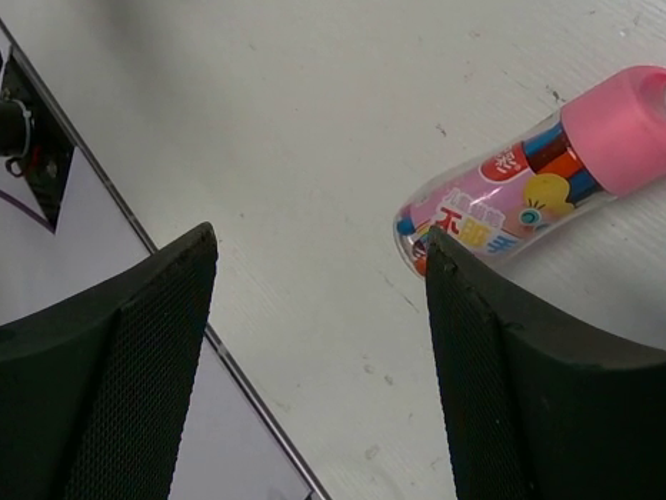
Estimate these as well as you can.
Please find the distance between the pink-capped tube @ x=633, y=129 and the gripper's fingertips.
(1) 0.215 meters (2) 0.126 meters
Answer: (2)
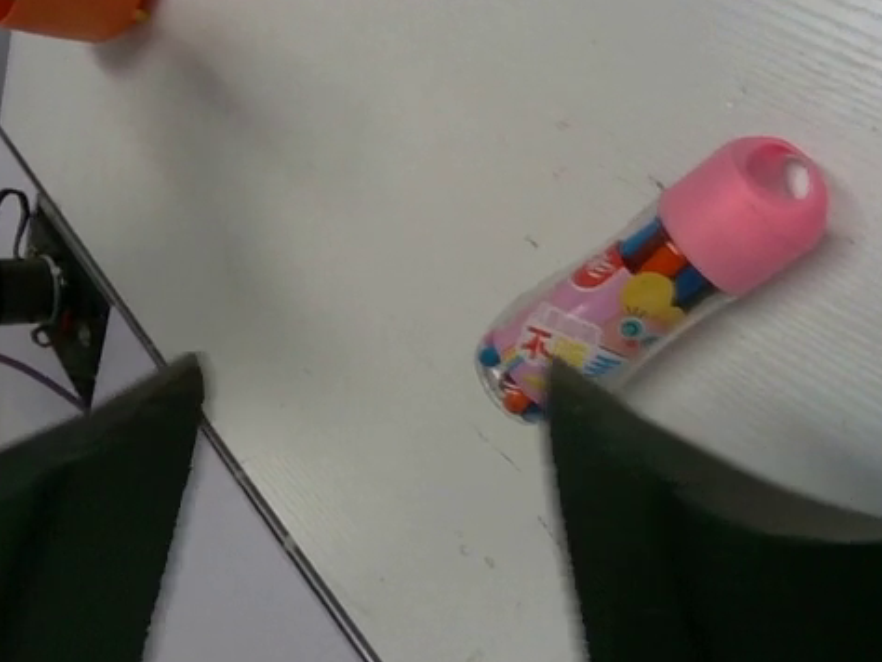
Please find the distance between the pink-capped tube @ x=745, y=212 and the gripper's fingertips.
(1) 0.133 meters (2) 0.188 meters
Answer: (1)
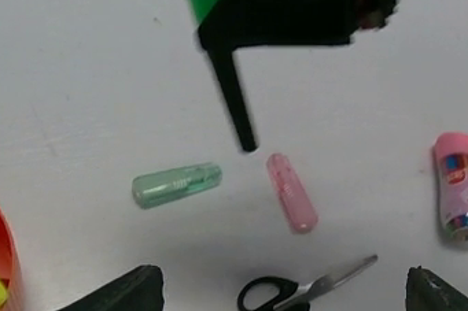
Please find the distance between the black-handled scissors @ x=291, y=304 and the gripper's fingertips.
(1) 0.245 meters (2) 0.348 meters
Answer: (2)
